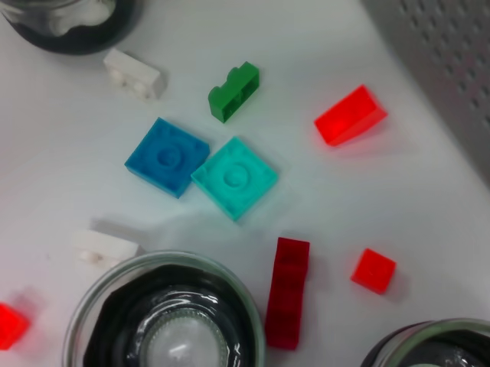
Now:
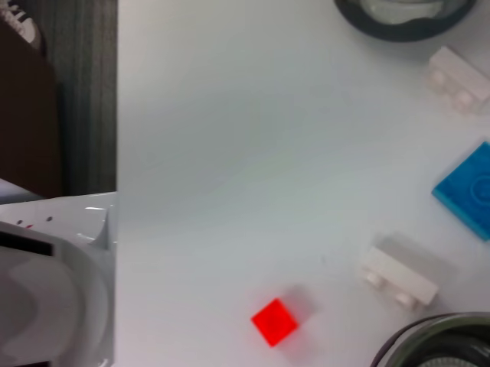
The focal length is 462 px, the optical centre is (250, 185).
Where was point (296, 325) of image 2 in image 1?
[28, 324]
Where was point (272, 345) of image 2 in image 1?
[6, 348]
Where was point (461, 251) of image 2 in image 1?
[163, 212]
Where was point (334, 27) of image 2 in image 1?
[22, 53]
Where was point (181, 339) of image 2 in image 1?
out of view
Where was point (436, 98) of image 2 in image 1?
[120, 93]
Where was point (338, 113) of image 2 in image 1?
[38, 124]
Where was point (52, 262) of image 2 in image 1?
out of view
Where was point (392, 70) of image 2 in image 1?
[79, 78]
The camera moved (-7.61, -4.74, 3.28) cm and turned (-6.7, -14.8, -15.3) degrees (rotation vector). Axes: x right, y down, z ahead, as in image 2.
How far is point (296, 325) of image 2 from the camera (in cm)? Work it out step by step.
In image 1: (28, 324)
Lens distortion: small
With the camera's turn undone = (28, 324) rotated by (6.7, 14.8, 15.3) degrees = (145, 216)
Parallax in x = 145 - 296 = -151 px
Pixels from centre = 145 - 250 = -105 px
Depth = (focal length * move right - pixels from centre * move ahead) / parallax = (462 * (-7.61) - (-105) * 3.28) / (-151) = (-3515.82 - (-344.4)) / (-151) = -3171.42 / (-151) = 21.0 cm
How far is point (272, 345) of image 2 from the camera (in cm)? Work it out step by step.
In image 1: (6, 348)
Lens distortion: small
With the camera's turn undone = (6, 348) rotated by (6.7, 14.8, 15.3) degrees = (123, 231)
Parallax in x = 123 - 272 = -149 px
Pixels from centre = 123 - 250 = -127 px
Depth = (focal length * move right - pixels from centre * move ahead) / parallax = (462 * (-7.61) - (-127) * 3.28) / (-149) = (-3515.82 - (-416.56)) / (-149) = -3099.26 / (-149) = 20.8 cm
